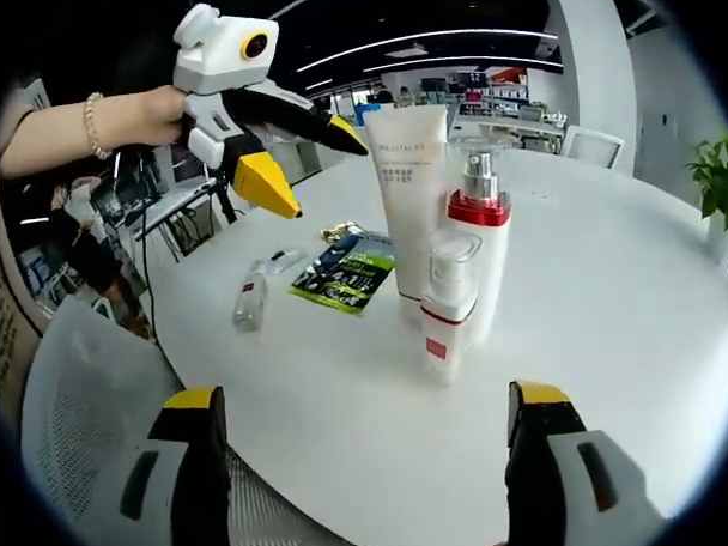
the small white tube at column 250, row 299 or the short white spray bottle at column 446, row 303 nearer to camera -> short white spray bottle
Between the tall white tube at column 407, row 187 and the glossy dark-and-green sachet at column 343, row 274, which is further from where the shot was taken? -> glossy dark-and-green sachet
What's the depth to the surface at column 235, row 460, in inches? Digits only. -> 6
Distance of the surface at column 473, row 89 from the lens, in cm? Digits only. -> 343
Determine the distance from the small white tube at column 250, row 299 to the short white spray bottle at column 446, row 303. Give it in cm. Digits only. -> 23
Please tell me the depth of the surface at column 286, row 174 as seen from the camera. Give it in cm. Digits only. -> 347
